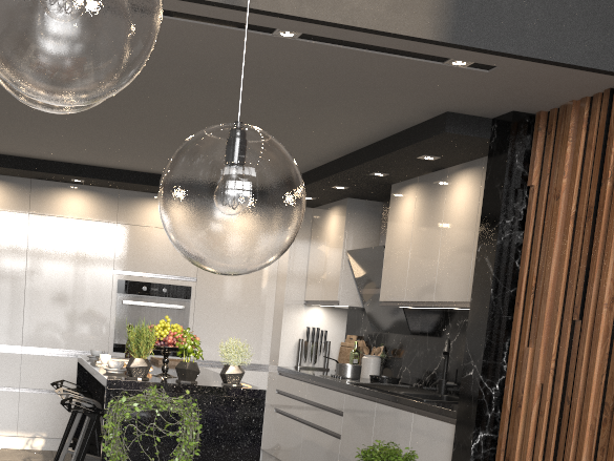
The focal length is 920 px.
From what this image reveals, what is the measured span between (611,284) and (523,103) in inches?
41.1

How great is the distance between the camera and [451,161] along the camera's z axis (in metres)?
5.65

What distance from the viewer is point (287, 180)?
1.46m

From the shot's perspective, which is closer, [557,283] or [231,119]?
[557,283]

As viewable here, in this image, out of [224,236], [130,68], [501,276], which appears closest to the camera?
[130,68]

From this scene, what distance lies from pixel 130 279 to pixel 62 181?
3.25 ft

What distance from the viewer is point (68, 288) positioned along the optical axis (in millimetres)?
7889

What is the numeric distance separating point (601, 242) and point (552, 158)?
65 centimetres

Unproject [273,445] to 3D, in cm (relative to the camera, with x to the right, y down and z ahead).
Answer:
(-29, 187, 797)

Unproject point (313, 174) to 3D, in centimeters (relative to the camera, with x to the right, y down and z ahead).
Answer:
(4, -38, 689)

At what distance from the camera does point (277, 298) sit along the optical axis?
8.37 m

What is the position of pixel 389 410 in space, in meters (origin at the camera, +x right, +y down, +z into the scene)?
(0.52, 1.10, 5.70)

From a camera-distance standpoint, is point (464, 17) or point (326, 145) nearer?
point (464, 17)

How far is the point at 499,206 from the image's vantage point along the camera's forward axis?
15.6 feet

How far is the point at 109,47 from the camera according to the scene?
112 cm

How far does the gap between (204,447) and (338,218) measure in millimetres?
3037

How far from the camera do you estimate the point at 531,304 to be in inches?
180

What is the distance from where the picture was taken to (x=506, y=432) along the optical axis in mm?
4602

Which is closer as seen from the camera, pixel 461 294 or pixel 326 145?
pixel 461 294

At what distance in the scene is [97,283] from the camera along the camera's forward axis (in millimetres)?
7964

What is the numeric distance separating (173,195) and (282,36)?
2536 mm

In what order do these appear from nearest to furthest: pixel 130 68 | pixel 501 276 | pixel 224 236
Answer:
pixel 130 68 < pixel 224 236 < pixel 501 276

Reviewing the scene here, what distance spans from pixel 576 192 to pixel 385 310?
279 centimetres
